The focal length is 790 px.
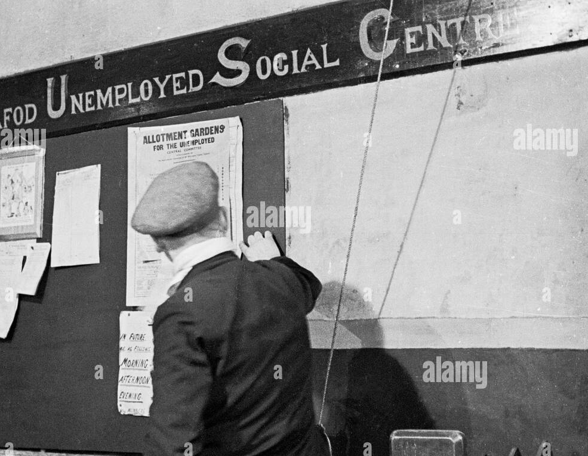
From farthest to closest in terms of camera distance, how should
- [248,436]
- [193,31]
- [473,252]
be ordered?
[193,31] > [473,252] > [248,436]

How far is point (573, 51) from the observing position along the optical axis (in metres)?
2.14

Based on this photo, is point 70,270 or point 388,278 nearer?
point 388,278

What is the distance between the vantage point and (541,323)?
210cm

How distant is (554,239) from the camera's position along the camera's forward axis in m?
2.12

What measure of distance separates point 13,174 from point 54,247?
1.32 ft

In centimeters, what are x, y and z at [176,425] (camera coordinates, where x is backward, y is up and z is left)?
(-168, -43, 25)

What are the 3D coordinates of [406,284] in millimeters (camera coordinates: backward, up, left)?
(-2300, -166, -327)

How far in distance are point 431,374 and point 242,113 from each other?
105cm

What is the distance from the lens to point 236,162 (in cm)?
260

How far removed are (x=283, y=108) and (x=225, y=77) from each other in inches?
10.3

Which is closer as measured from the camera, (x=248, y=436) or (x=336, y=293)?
(x=248, y=436)

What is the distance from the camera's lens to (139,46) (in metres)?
2.91

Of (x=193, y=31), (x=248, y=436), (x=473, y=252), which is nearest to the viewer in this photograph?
(x=248, y=436)

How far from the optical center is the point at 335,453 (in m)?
2.37

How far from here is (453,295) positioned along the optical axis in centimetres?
223

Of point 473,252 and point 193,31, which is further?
point 193,31

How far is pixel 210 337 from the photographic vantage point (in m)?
1.75

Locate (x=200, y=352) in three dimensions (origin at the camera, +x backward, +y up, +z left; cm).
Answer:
(-174, -28, 21)

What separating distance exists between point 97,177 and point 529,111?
1585mm

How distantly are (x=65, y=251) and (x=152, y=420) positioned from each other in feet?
4.69

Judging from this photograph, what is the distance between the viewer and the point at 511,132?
2192mm

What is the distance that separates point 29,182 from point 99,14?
0.72 metres
